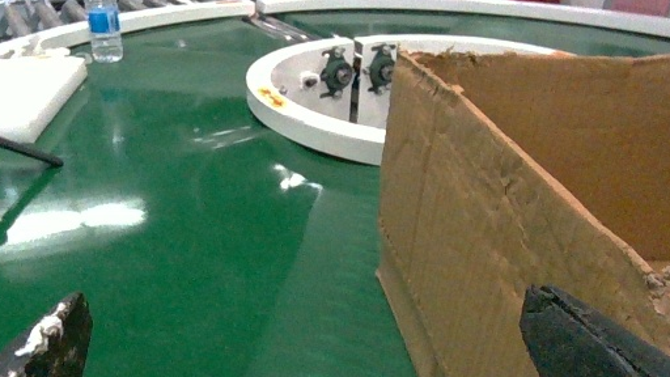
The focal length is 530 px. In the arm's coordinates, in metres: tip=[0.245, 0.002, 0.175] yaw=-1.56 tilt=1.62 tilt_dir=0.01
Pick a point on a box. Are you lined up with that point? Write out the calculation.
Box: at (463, 204)
Going straight down, the gripper lands: below the image
Gap right in the image: about 0.093 m
Gap up in the image: about 0.160 m
Image right, in the arm's axes = (cos(yaw), sin(yaw)) = (cos(-1.56), sin(-1.56)) = (0.011, -1.000)
Image up, in the arm's axes = (-sin(yaw), cos(yaw)) = (1.000, 0.011)
Move = gap right * image right + gap up * image up = 0.093 * (0.011, -1.000) + 0.160 * (1.000, 0.011) = (0.161, -0.091) m
New position = tip + move = (0.245, 0.002) + (0.161, -0.091) = (0.406, -0.089) m
Distance to move = sqrt(0.161^2 + (-0.091)^2) = 0.185 m
Lined up (within 0.02 m)? 0.185 >= 0.02, so no
